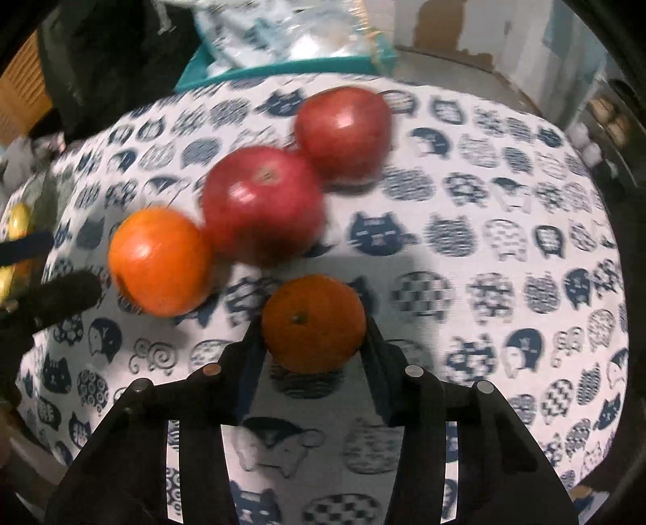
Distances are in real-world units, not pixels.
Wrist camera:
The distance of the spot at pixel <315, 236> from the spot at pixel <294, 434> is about 10.9 cm.
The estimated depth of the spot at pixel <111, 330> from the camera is 13.8 cm.
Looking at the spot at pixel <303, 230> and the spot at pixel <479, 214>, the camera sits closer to the spot at pixel <303, 230>.
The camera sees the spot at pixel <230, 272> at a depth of 15.7 cm.
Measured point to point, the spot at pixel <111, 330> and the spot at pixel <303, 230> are 16.4 cm apart.
